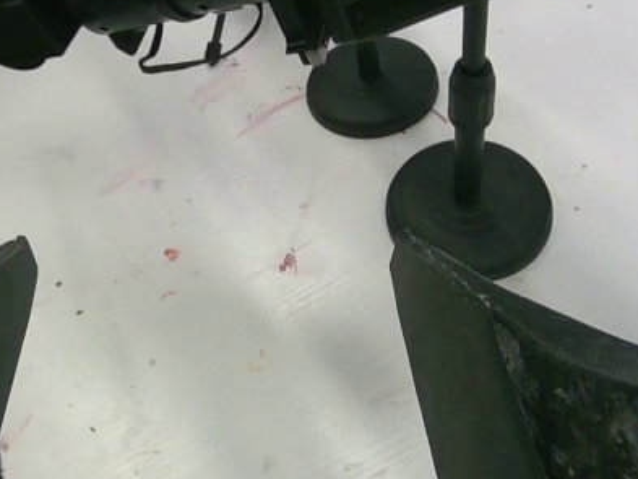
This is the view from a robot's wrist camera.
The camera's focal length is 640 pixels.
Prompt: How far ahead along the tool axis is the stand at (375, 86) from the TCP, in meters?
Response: Approx. 0.310m.

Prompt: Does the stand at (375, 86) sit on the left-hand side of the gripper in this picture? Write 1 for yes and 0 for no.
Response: 0

